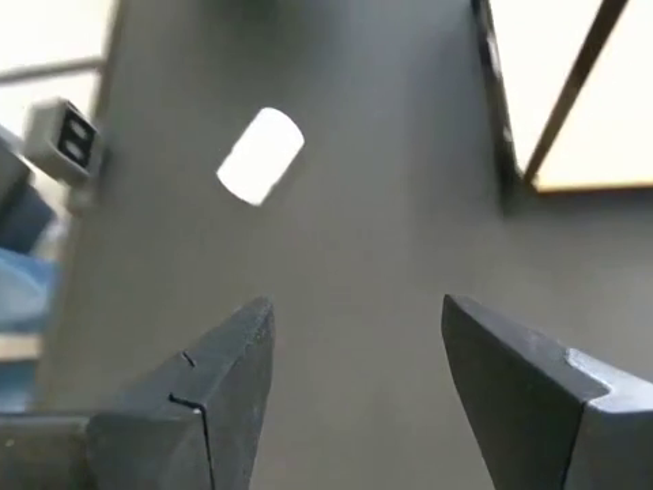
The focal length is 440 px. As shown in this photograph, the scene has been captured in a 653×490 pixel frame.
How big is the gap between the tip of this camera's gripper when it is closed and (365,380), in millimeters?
168

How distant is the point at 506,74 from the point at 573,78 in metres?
0.113

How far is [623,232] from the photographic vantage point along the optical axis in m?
0.272

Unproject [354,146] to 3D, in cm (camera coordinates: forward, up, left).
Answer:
(32.8, 7.3, -2.1)

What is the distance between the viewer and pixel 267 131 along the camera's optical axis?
0.311m

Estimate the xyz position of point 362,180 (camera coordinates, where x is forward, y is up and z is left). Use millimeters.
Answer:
(316, 46, -26)

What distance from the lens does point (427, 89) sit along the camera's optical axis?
1.106ft

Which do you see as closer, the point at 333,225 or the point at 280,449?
the point at 280,449

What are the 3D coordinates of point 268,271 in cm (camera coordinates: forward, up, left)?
(30.1, -1.8, 3.9)

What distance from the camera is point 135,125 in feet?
1.218

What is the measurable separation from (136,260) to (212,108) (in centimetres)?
13.9

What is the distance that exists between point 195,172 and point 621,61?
299mm

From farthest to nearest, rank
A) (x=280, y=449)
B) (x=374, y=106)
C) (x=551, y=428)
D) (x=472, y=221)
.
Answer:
(x=374, y=106)
(x=472, y=221)
(x=280, y=449)
(x=551, y=428)

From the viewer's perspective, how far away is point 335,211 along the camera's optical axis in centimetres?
31.0

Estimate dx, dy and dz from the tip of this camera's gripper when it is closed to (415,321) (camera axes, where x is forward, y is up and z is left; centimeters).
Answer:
(16.3, -2.9, -4.4)

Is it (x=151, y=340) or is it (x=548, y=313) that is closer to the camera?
(x=548, y=313)

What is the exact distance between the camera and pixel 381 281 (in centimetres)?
28.6

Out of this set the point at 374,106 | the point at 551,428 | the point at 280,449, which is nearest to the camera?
the point at 551,428

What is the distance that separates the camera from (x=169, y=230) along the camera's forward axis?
0.327 meters

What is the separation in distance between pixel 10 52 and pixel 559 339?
216.1 centimetres

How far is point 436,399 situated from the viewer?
0.834 ft

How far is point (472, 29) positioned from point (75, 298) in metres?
0.369

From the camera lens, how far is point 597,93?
0.263 metres

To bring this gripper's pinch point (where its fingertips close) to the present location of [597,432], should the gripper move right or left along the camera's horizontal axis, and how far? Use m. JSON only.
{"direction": "right", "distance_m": 0.023}

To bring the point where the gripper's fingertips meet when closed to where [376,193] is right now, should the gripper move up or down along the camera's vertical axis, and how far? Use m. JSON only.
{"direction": "up", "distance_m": 0.054}

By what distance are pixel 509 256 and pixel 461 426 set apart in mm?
107
